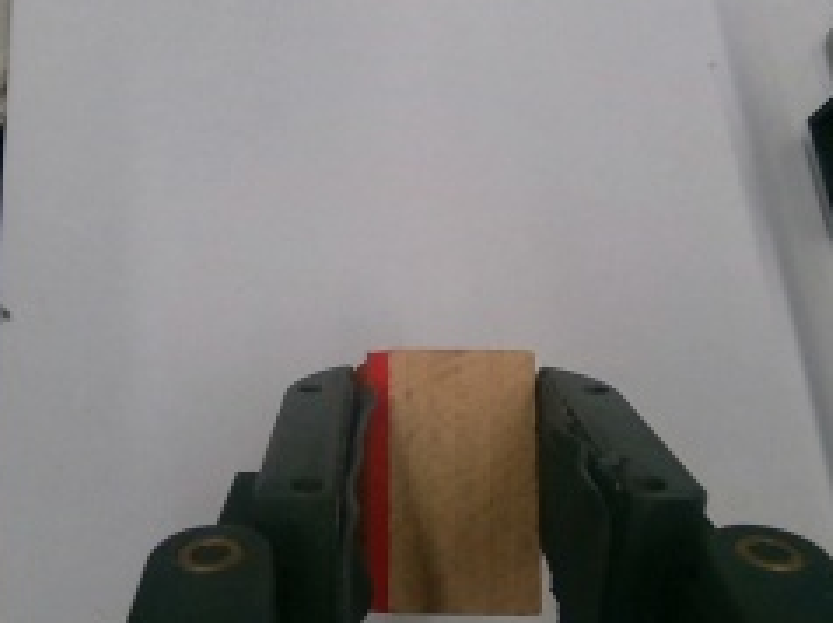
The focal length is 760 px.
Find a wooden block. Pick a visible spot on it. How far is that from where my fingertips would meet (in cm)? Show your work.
Where the fingertips would meet: pixel (444, 425), depth ≈ 11.2 cm
Wooden block: pixel (449, 453), depth ≈ 8.9 cm
Forward = object depth - fingertip depth = 8.9 - 11.2 = -2.3 cm
Right of the fingertips ≈ -0.1 cm
Down from the fingertips ≈ 0.2 cm
Straight-line distance = √(forward² + right² + down²) = √((-2.3)² + (-0.1)² + 0.2²) = 2.3 cm
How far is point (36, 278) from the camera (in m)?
0.155
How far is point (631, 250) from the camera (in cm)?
15.7
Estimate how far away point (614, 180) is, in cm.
16.2
